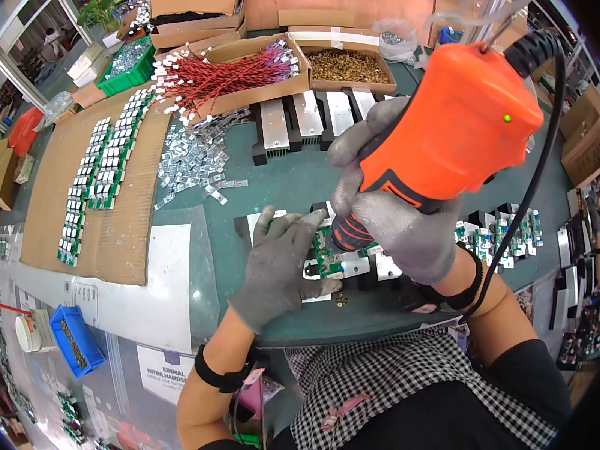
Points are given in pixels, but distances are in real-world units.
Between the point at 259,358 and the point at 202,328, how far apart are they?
105 millimetres

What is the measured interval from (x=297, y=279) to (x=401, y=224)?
18.2 centimetres

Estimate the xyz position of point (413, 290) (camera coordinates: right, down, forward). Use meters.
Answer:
(0.127, 0.072, 0.228)

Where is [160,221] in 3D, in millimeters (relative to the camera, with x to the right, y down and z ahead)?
(-255, -4, 368)

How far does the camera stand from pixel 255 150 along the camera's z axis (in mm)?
363

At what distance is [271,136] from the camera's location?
373 mm

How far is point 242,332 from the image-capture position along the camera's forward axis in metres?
0.237

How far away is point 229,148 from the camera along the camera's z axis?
400mm

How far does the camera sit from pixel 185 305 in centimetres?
32.5

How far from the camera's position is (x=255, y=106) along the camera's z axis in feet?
1.272

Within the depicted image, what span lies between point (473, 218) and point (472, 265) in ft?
0.853

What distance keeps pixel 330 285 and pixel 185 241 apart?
247 mm

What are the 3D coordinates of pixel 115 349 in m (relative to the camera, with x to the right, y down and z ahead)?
(-0.348, 0.251, 0.290)

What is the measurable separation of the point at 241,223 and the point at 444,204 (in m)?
0.277

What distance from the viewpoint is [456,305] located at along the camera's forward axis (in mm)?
202

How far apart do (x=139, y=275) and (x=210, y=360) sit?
0.710 feet

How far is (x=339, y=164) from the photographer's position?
13.1cm

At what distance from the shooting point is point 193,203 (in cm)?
37.3
